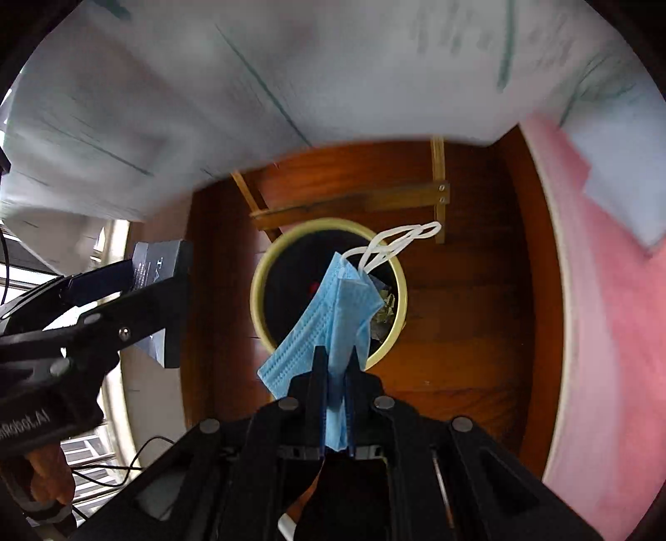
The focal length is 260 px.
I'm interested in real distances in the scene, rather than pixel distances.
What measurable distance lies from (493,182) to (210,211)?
2.868 ft

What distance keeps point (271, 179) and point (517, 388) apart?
0.90 m

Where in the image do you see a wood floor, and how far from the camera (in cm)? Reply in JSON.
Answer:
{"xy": [466, 333], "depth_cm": 51.1}

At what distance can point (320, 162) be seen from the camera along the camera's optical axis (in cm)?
68.3

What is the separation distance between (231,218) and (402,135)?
76.3 centimetres

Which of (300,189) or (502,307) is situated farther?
(300,189)

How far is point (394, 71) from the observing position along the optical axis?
0.07 meters

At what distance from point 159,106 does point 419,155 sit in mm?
689

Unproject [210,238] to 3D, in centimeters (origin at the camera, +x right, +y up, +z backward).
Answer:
(-41.3, 16.2, -77.1)

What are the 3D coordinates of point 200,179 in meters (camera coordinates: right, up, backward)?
(-0.084, 0.067, -0.134)

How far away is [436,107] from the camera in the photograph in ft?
0.27

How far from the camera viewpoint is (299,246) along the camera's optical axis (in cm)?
40.2

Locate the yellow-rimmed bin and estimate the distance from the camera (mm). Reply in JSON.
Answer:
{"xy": [400, 300], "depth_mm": 334}

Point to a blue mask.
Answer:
(333,308)

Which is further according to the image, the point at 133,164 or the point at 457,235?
the point at 457,235

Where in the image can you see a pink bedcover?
(616, 333)

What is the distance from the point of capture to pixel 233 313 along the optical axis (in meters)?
0.72

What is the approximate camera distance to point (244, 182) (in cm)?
45.4

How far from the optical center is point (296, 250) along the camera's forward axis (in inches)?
16.03

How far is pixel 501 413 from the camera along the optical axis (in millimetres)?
460

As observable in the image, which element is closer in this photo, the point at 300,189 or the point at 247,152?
the point at 247,152
